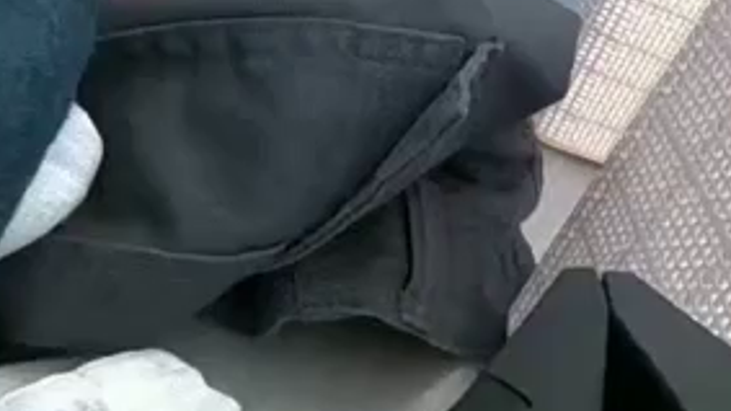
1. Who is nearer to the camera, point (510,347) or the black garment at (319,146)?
point (510,347)
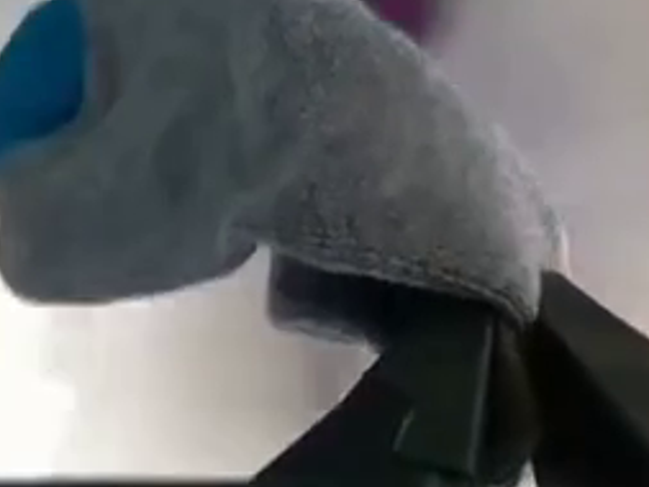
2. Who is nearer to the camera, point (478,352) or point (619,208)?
point (478,352)
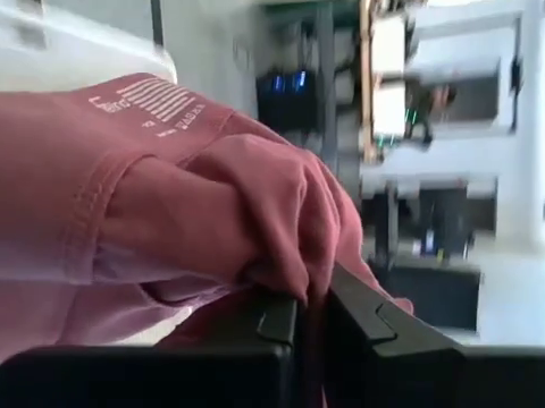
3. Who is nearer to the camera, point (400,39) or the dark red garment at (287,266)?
the dark red garment at (287,266)
